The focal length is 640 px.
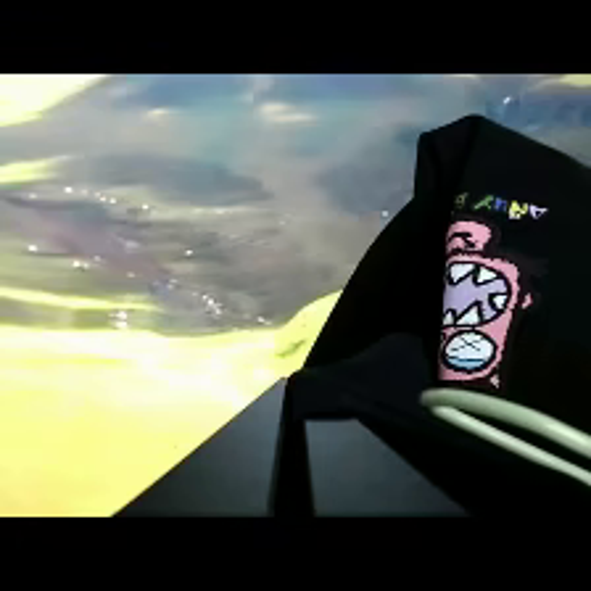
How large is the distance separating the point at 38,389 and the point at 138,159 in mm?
155

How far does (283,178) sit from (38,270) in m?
0.160

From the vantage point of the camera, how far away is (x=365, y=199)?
1.352ft

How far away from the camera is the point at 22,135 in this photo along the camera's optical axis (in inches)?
14.31

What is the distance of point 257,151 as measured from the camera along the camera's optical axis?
0.394m

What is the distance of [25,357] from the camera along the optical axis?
387 mm

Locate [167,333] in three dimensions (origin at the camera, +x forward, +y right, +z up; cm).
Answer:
(40.3, -6.9, -1.8)

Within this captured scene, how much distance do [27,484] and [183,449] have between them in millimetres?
100

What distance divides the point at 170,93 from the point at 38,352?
0.578 ft

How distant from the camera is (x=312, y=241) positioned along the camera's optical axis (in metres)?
0.411

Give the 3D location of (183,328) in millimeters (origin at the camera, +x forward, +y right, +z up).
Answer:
(405, -59, -15)

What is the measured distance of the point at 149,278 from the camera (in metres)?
0.394

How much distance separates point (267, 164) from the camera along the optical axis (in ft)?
1.300

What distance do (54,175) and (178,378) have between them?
0.479 feet

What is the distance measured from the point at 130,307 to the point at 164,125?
113 mm

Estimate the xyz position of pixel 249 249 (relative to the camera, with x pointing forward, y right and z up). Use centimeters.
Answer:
(40.4, -1.7, 3.6)

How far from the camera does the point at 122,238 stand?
38.7cm

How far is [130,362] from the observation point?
402mm
